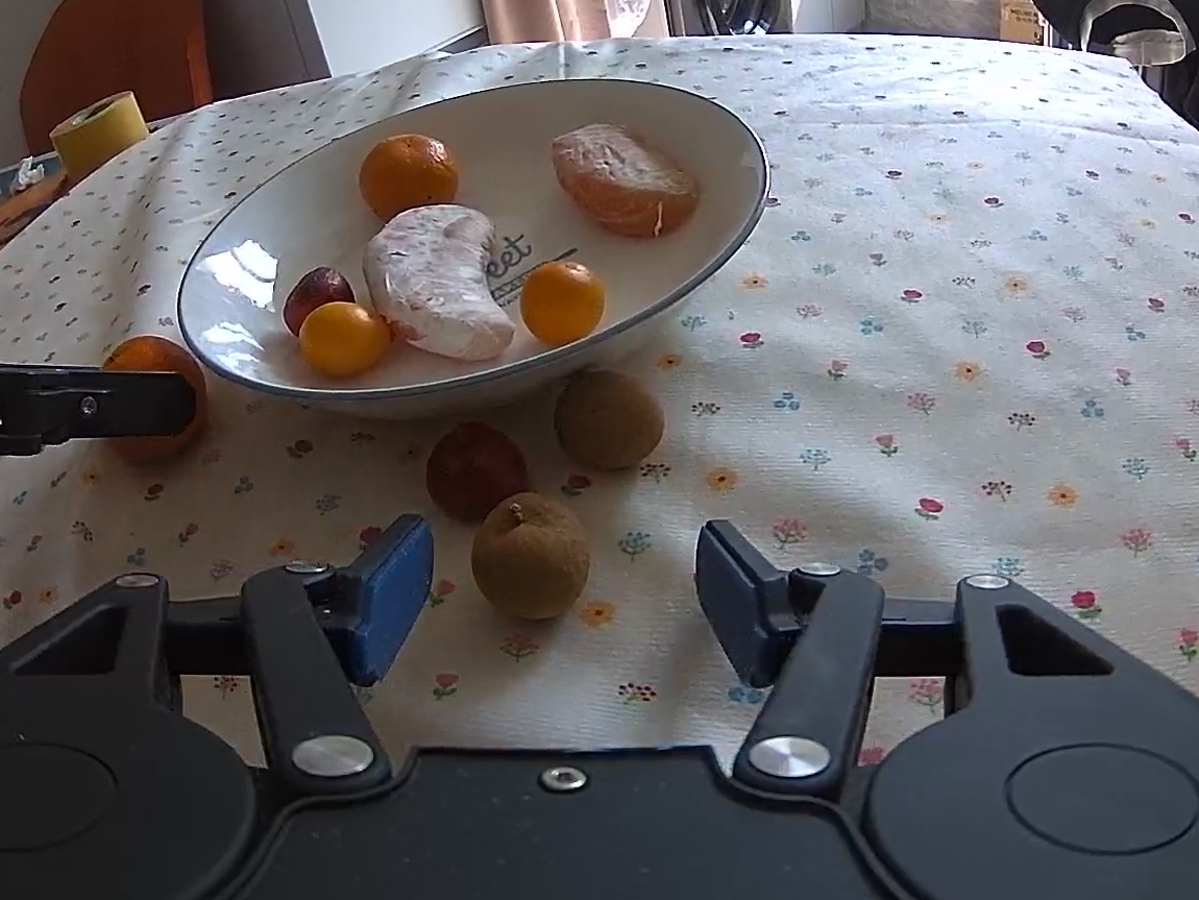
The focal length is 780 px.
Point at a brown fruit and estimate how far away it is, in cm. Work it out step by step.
Position in the image: (531, 558)
Edge pixels: (530, 493), (530, 619)
Size in pixels = 619 - 493 = 126 px
Physical size ≈ 2.8 cm
Depth = focal length · physical size / size in pixels = 780 · 2.8 / 126 = 17.3 cm
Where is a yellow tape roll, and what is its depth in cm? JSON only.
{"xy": [97, 135], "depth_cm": 52.6}
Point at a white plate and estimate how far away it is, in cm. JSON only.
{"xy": [306, 219], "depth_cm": 31.5}
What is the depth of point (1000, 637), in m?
0.070
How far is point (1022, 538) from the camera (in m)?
0.158
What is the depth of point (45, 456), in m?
0.258
